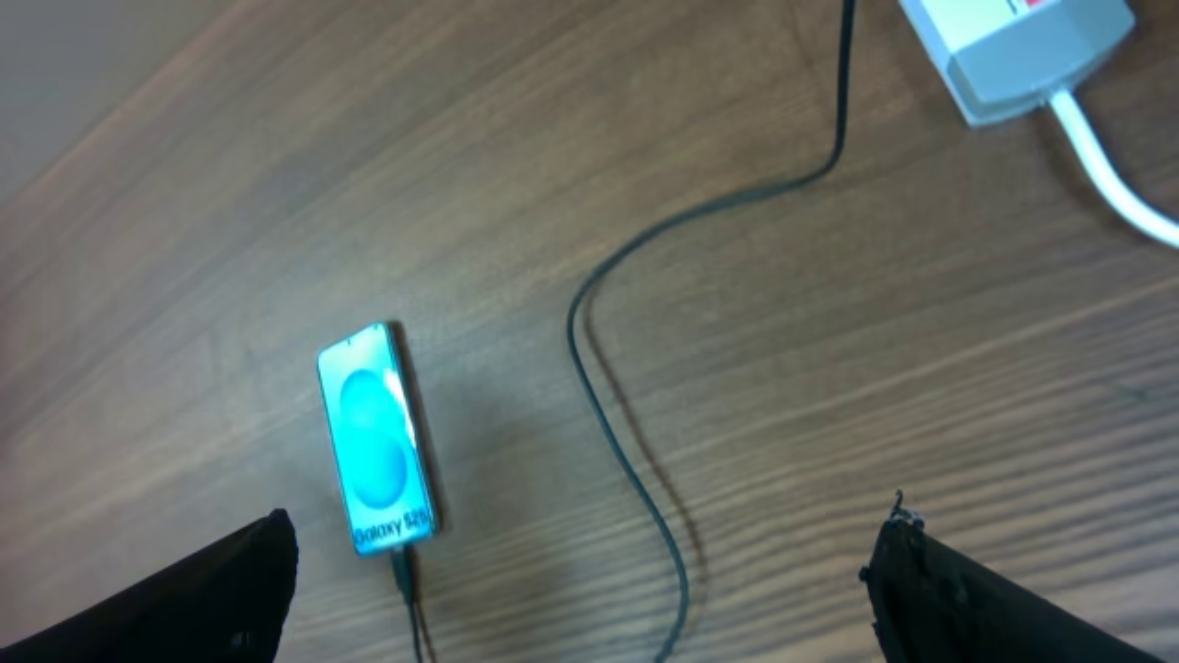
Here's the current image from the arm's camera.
- What depth would a depth sensor at the camera report for the phone?
a: 5 inches
b: 9 inches
c: 16 inches
- c
- How long is the phone from one end to the other?
a: 2 inches
b: 3 inches
c: 6 inches
- c
